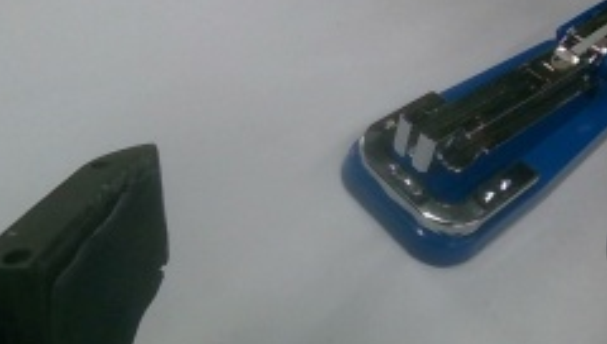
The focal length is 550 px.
Compute the depth of the point at (168,99) in camera coordinates. Use cm.
22.9cm

For this image, determine the depth of the point at (158,99). Use cm.
22.9cm

The stapler at pixel (504,130) from the point at (158,99), distance? Use cm.
13.7cm

